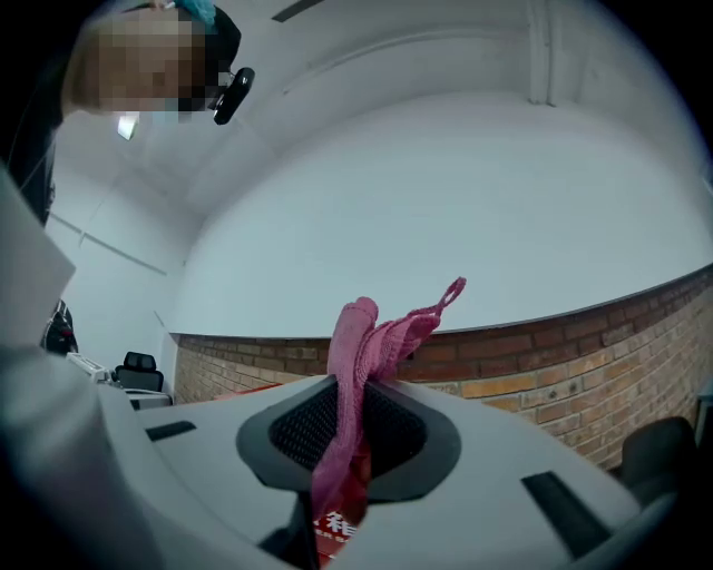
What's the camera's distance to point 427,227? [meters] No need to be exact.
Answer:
The depth is 0.47 meters.
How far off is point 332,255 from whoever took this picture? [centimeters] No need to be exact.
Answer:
It's roughly 58 centimeters from the lens.
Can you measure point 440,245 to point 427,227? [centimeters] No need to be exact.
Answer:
Best guess: 8 centimeters.
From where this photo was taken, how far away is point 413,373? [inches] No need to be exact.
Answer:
19 inches.
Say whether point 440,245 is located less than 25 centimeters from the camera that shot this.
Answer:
no
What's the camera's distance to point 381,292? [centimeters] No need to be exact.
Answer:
It's 46 centimeters away.
